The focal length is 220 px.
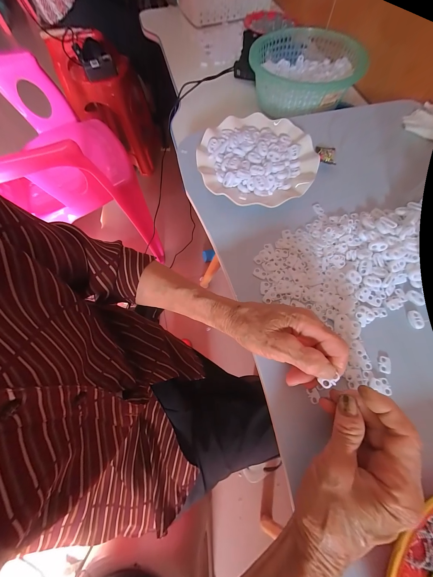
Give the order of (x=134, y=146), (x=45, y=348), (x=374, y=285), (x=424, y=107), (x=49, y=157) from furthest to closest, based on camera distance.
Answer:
(x=134, y=146) → (x=49, y=157) → (x=424, y=107) → (x=374, y=285) → (x=45, y=348)

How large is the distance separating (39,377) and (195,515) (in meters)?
0.693

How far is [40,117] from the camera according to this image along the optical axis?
871 mm

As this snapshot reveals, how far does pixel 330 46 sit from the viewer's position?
0.482m

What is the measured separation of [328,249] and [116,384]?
1.107 feet

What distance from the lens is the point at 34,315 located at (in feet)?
0.693

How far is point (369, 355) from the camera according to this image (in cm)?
25.5

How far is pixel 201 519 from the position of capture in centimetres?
62.0

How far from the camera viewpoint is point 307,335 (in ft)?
0.666

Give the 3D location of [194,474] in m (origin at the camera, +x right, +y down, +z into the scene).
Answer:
(-0.032, 0.272, 0.324)

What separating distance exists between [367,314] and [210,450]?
0.964 feet

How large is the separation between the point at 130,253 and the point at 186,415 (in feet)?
0.868

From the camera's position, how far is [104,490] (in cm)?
30.2

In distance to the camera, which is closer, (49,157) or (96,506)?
(96,506)

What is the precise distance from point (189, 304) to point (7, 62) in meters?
1.029

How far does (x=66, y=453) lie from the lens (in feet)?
0.739

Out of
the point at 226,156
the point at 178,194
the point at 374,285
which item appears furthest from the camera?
the point at 178,194

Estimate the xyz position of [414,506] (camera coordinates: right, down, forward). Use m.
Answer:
(0.132, 0.145, 0.148)

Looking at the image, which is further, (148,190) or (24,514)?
(148,190)

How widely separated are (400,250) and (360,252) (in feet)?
0.153

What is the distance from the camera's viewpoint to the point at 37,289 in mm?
217

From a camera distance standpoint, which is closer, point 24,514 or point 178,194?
point 24,514

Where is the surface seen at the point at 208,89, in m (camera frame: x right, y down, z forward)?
(-0.020, -0.503, 0.560)
